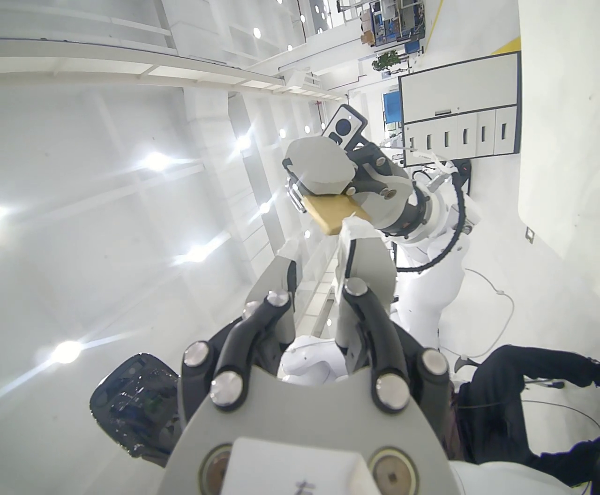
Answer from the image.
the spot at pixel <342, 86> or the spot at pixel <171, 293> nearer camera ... The spot at pixel <171, 293>
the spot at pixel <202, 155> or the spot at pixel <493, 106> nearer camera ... The spot at pixel <493, 106>
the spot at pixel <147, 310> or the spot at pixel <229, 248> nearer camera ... The spot at pixel <147, 310>
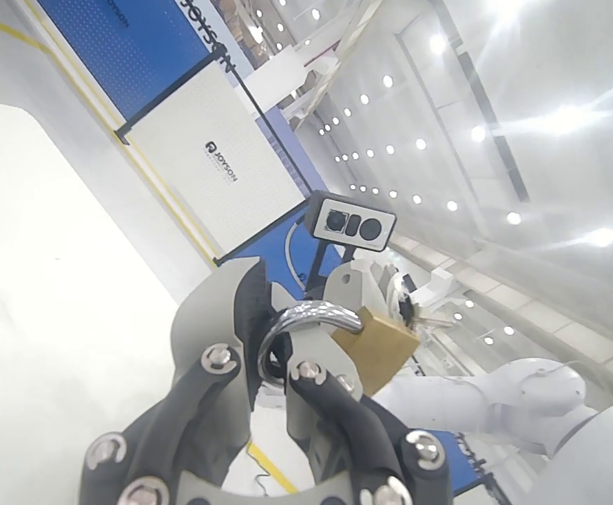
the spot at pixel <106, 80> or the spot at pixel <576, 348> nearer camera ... The spot at pixel <106, 80>
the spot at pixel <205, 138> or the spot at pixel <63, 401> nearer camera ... The spot at pixel <63, 401>
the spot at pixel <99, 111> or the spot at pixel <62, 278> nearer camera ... The spot at pixel <62, 278>
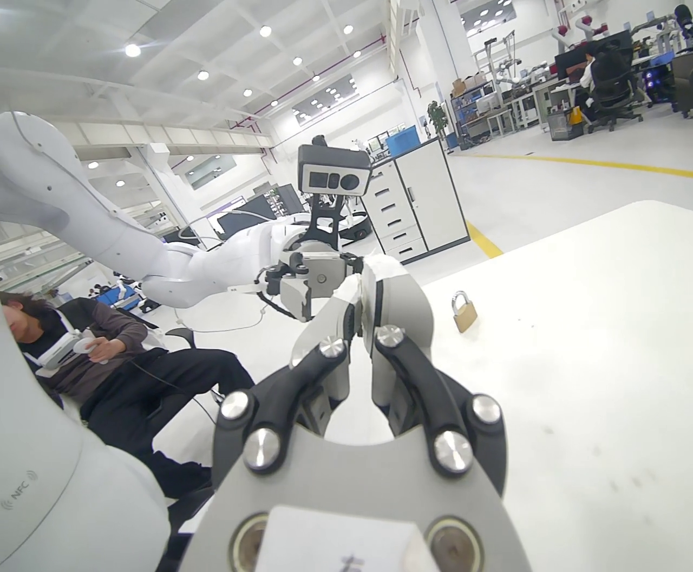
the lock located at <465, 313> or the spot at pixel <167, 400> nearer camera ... The lock located at <465, 313>
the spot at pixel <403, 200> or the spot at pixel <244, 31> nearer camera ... The spot at pixel <403, 200>
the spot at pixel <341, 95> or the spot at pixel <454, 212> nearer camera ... The spot at pixel <454, 212>
